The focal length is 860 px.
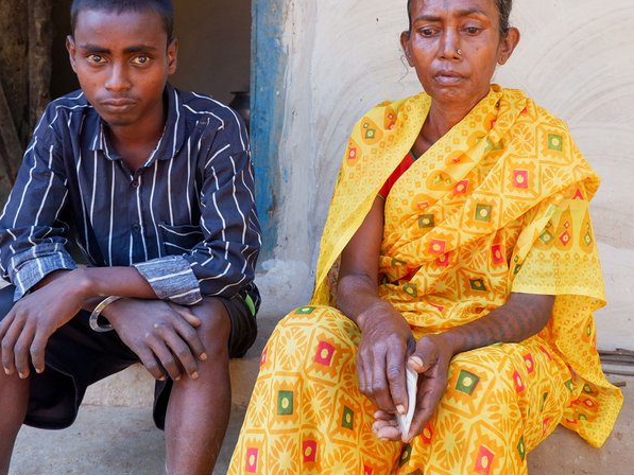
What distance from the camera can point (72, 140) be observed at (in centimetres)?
209

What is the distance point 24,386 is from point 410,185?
96 centimetres

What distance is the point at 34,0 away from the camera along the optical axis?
434 centimetres

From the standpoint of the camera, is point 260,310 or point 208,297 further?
point 260,310

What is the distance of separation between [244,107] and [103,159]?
7.30 feet

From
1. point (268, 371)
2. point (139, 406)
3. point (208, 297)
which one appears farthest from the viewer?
point (139, 406)

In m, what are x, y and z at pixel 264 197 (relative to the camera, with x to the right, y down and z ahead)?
(-0.18, -0.14, 2.98)

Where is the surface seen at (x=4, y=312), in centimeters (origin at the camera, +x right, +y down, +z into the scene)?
(-70, 17, 190)

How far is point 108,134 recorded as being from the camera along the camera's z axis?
83.8 inches

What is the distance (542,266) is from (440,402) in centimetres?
45

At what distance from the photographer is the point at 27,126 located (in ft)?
14.5

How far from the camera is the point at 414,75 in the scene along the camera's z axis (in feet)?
9.22

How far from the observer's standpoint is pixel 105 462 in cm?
221

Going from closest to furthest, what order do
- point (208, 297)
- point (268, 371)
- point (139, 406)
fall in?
point (268, 371) < point (208, 297) < point (139, 406)

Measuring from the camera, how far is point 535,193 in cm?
188

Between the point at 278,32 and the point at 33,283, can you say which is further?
the point at 278,32

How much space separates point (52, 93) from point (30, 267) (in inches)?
193

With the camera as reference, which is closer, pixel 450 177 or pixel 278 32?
pixel 450 177

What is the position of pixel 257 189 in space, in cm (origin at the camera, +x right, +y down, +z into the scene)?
(-21, -17, 300)

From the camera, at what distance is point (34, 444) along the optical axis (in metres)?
2.31

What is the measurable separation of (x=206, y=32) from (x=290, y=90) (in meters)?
3.71

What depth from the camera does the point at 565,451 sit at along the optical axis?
217 cm

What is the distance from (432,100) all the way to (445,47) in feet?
0.67
